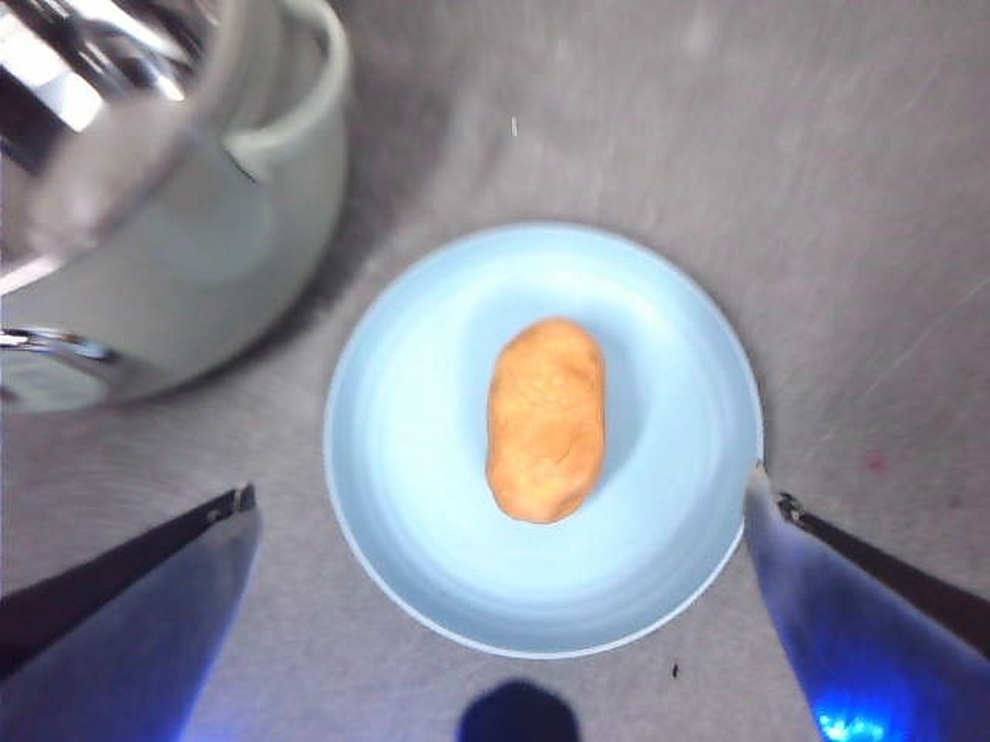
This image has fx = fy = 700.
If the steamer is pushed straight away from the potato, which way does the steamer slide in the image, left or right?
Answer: left
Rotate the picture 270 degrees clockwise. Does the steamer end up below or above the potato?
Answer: below
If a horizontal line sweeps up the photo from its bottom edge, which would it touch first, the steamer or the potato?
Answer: the potato
